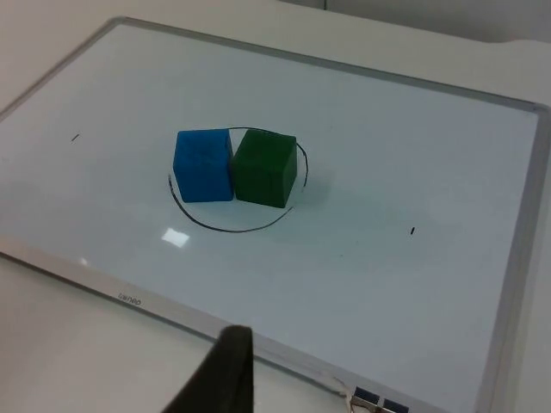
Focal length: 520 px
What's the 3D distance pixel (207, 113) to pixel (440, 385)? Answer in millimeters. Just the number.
380

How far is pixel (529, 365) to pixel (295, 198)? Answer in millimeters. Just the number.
240

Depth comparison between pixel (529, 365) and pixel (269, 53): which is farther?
pixel (269, 53)

